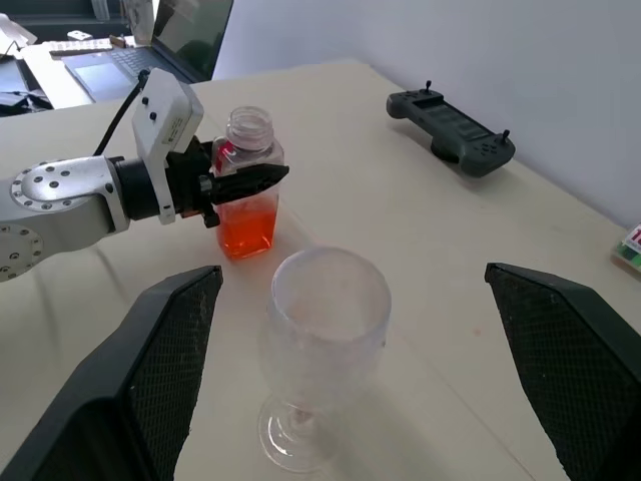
I'd like the distance from the camera to pixel (230,284). Give it in inches. Format: JSON -> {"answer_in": 15.1}
What's the distance to pixel (546,182) from the camera position? Give it in inches. Format: JSON -> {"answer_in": 23.3}
How far off is pixel (543,412) from whoever took this picture? Give it in inches. Format: JSON -> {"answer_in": 3.1}
distance camera pixel (59,331)
Give it in inches. Format: JSON -> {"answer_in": 12.6}
What's the distance from my viewpoint to pixel (116,187)? Give it in inches. Format: JSON -> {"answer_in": 11.5}
